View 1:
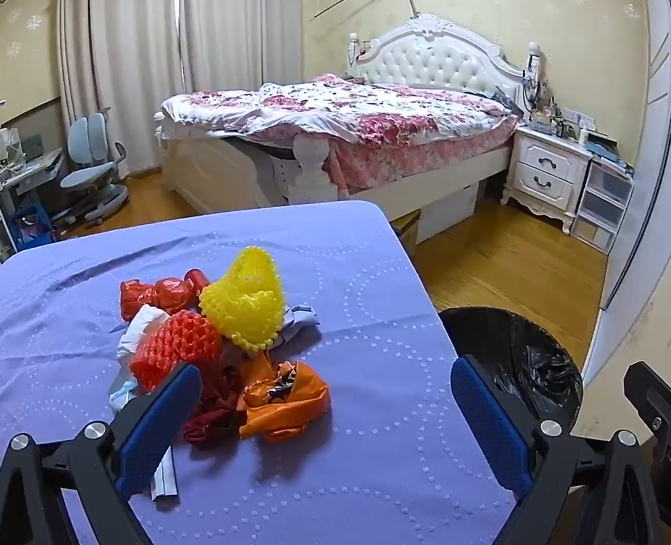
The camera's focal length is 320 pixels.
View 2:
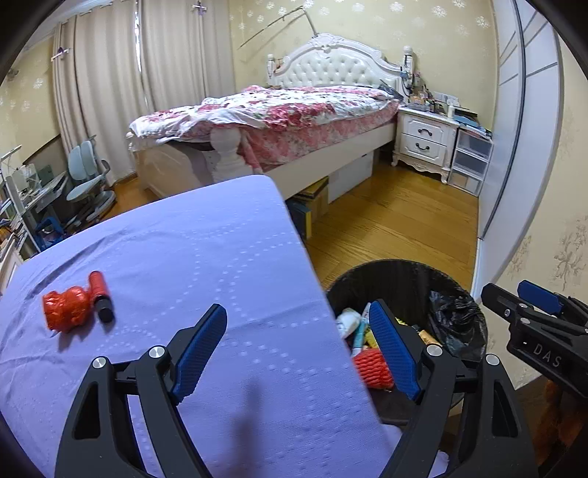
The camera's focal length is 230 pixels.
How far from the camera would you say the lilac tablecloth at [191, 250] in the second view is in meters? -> approximately 0.22 m
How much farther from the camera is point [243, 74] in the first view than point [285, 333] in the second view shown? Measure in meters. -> 2.45 m
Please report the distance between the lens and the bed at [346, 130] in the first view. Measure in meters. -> approximately 0.76 m
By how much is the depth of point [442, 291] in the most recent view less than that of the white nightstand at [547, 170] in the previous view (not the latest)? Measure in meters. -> 1.24 m
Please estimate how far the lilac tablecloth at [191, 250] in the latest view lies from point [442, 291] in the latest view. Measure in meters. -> approximately 0.39 m
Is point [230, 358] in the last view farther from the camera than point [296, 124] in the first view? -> no
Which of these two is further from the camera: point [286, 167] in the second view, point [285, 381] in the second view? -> point [286, 167] in the second view
